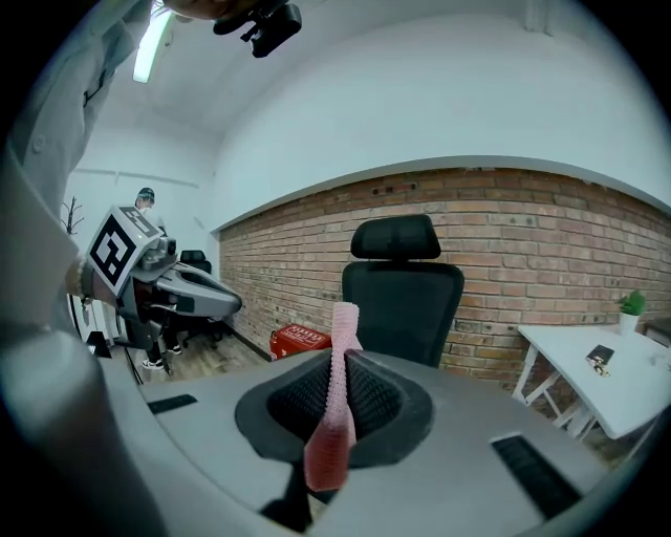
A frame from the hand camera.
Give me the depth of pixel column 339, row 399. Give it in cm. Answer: roughly 9.9 centimetres
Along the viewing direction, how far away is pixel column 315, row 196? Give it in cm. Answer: roughly 103.0 centimetres
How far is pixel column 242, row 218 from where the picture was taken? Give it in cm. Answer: roughly 144.5 centimetres
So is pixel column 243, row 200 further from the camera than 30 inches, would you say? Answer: yes
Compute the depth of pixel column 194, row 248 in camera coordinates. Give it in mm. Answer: roughly 1827 millimetres
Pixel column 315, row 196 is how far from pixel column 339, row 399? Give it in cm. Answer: roughly 111.8 centimetres
